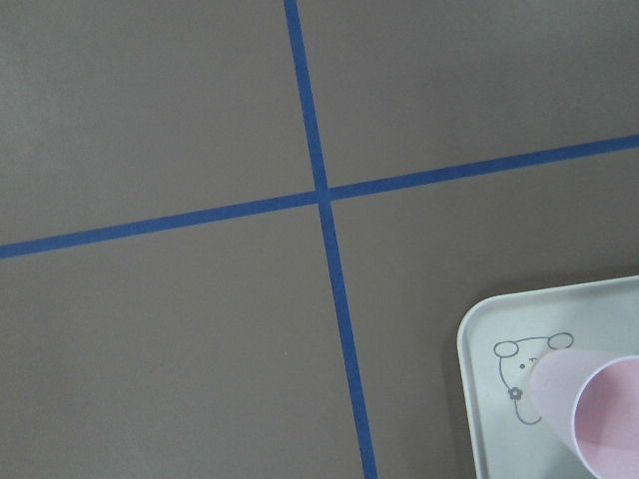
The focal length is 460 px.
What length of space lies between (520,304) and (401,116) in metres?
0.17

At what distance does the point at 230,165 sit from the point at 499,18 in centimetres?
23.7

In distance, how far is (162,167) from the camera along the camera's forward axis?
35.5 centimetres

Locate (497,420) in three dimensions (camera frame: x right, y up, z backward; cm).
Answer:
(13.1, -13.2, -34.2)

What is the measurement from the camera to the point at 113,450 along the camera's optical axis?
34.7cm

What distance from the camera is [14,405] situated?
13.76 inches

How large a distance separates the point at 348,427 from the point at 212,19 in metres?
0.33

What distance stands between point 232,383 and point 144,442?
0.08 metres

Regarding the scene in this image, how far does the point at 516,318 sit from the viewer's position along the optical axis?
1.133 ft

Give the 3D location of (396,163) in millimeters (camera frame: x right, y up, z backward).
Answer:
(59, 60, -354)

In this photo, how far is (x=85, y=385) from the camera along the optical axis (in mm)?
349

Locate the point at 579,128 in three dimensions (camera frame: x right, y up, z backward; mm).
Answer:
(198, 87, -354)

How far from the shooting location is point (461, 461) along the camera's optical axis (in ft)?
1.13

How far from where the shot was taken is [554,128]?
354 mm

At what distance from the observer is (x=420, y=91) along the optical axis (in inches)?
14.02

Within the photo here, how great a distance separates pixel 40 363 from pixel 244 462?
0.17 metres

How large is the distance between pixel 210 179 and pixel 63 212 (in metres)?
0.12

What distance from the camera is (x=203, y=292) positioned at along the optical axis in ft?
1.15
